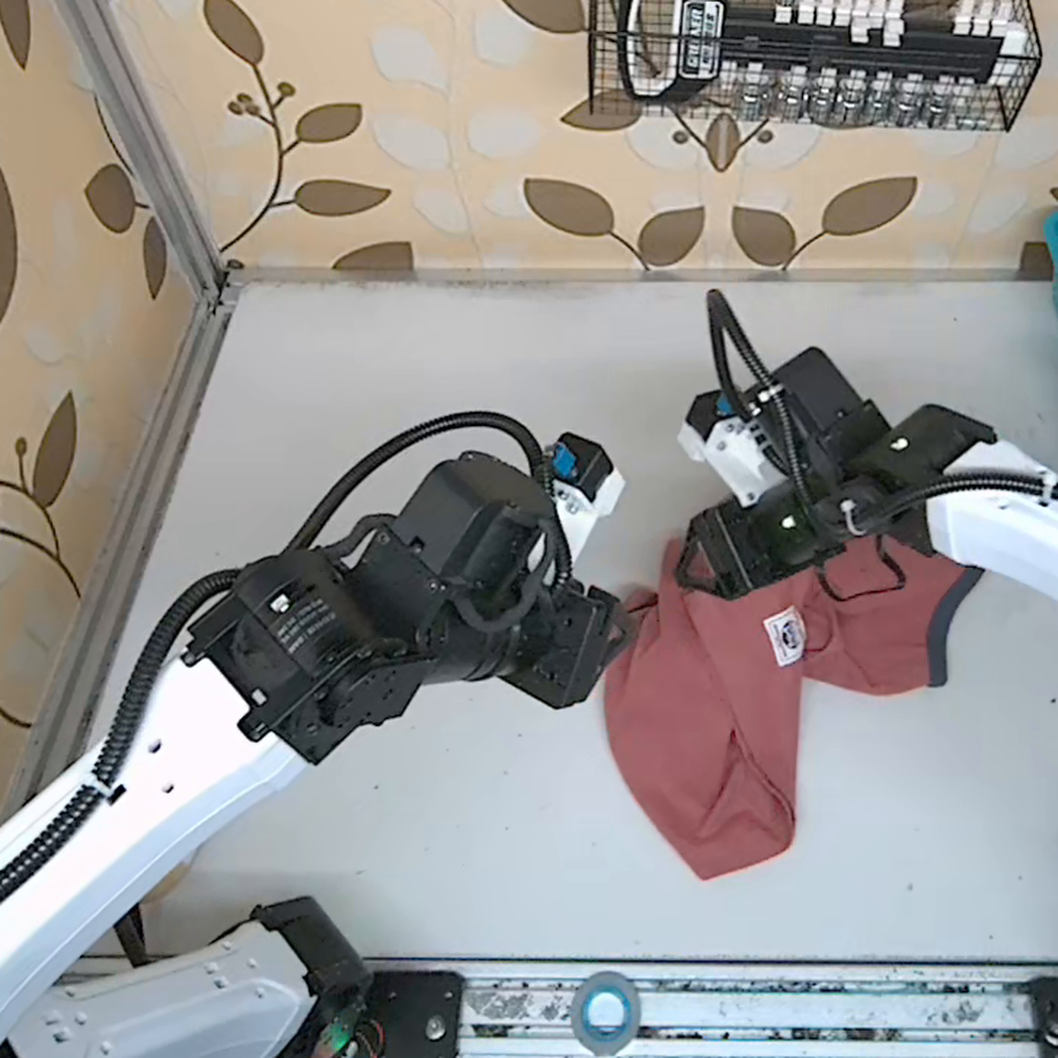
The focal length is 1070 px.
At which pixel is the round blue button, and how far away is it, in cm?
(606, 1010), 76.5 cm
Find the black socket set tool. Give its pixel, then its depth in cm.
(812, 54), 86.3 cm
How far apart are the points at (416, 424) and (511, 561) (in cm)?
15.6
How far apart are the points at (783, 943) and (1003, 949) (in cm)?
16.3
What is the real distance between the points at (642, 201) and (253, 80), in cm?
41.6
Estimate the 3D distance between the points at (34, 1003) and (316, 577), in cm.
19.1
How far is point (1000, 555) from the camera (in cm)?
58.4
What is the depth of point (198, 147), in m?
1.134
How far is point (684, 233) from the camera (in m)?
1.218
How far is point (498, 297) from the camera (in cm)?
122.2
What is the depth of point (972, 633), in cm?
95.2
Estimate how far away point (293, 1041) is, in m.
0.640
